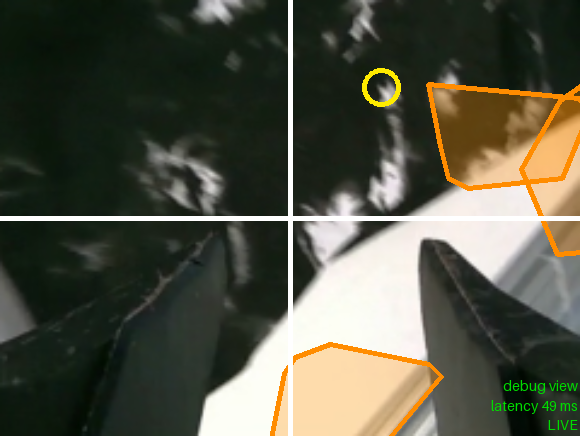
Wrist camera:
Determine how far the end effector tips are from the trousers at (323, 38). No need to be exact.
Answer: 15 cm
